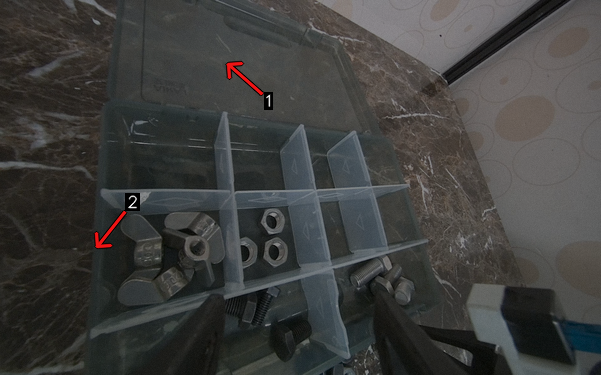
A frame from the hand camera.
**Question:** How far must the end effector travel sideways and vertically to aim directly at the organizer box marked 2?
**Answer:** Left by 4.4 inches, up by 0.3 inches.

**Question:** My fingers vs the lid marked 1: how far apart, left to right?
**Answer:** Left by 3.2 inches.

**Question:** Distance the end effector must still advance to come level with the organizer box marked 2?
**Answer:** 1.2 inches.

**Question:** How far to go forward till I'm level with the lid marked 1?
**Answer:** 9.1 inches.

